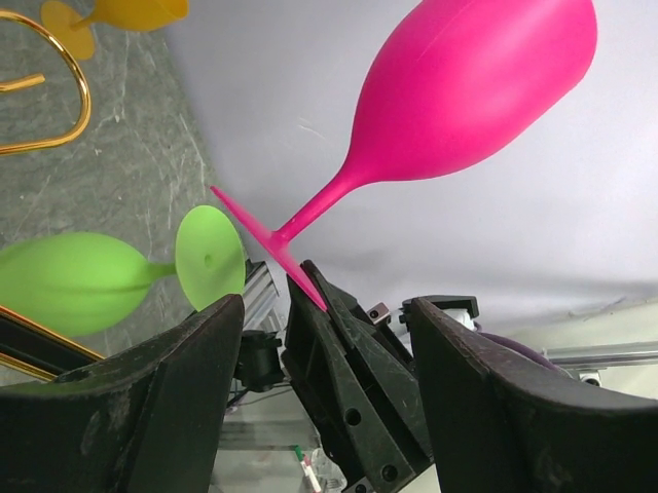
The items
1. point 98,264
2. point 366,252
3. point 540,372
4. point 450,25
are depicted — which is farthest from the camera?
point 366,252

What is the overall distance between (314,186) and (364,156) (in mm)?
638

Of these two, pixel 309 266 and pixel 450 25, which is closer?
pixel 450 25

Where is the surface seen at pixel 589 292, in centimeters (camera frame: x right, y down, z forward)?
(53.7, 8.9, 81.8)

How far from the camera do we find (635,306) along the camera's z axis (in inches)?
32.63

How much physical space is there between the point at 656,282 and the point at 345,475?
2.809 feet

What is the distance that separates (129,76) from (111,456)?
69.4cm

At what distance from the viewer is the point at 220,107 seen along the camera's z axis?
79.5 centimetres

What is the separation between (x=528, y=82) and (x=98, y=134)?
1.850 ft

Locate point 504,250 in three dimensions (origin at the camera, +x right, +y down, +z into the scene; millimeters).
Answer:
(350, 2, 797)

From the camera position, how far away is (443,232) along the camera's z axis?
0.80 metres

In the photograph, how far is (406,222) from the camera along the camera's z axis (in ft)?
2.64

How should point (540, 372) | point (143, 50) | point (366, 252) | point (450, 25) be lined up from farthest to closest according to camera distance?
point (366, 252) > point (143, 50) > point (450, 25) > point (540, 372)

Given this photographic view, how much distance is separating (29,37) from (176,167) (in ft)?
0.86

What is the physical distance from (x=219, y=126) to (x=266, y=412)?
68.0 cm

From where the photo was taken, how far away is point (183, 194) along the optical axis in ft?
2.29

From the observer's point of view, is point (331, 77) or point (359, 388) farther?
point (331, 77)

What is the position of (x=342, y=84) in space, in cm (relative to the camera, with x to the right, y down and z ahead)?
(2.7, -29.5, 72.0)

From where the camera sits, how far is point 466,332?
4.15 inches

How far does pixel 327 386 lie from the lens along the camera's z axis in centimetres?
23.2

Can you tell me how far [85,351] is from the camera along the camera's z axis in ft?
0.60

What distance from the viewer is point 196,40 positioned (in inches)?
29.73

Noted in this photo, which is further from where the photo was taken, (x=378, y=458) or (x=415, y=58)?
(x=378, y=458)
